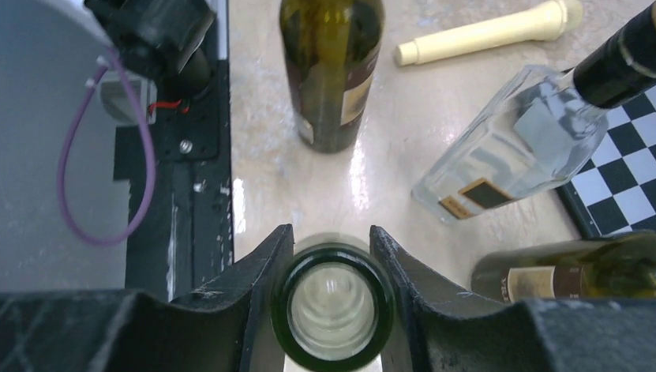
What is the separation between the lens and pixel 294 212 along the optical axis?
0.384 m

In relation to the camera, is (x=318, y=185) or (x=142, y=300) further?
(x=318, y=185)

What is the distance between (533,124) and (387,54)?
28.3cm

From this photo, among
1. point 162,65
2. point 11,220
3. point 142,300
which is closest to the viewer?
point 142,300

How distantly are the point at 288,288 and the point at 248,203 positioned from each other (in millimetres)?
302

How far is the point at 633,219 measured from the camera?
366mm

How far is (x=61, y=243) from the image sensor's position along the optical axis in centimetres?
36.3

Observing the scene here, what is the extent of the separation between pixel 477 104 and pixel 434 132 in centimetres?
6.8

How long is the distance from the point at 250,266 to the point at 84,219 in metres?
0.360

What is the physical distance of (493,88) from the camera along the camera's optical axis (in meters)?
0.428

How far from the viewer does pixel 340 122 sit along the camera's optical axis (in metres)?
0.316

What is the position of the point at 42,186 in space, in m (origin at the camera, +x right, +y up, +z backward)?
(-0.313, -0.001, -0.379)

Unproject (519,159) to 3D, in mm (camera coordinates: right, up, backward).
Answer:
(118, 16, -207)

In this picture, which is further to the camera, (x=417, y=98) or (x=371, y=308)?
(x=417, y=98)

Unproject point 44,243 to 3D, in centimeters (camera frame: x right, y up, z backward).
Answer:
(-29.9, -6.1, -36.3)

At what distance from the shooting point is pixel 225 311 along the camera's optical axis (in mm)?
62

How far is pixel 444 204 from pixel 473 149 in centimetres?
11.0

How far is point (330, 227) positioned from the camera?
0.380 m

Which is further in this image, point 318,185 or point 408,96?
point 408,96

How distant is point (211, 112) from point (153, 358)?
0.396m

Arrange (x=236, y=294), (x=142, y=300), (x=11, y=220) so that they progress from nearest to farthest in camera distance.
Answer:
(x=142, y=300) < (x=236, y=294) < (x=11, y=220)

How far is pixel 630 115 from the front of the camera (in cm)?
39.8

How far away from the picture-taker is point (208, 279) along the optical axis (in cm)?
35.8
